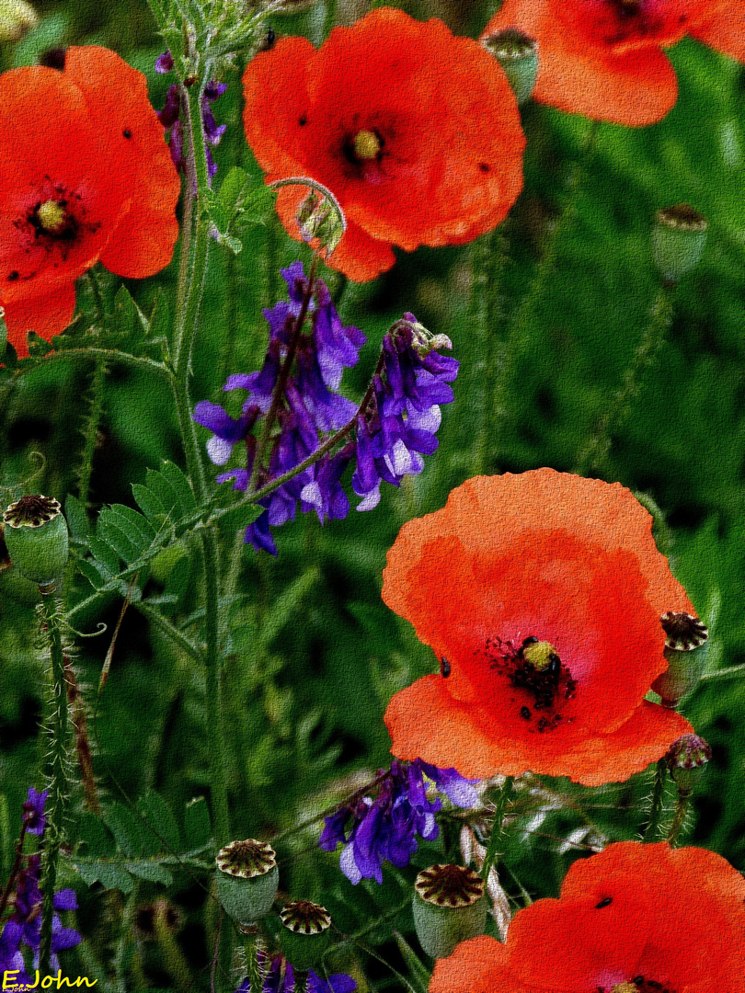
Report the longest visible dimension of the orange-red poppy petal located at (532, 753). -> About 5.7 cm, I think.
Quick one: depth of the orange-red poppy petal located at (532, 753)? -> Around 33.7 cm.
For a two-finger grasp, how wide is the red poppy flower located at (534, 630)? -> My estimate is 6.0 cm.
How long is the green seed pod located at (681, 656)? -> I make the green seed pod located at (681, 656) about 1.9 cm.
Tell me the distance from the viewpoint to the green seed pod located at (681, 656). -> 35.4 cm from the camera.
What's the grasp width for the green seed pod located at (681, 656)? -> Best guess: 0.8 cm.
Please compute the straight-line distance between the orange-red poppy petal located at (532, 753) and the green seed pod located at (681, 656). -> Just about 3.9 cm.
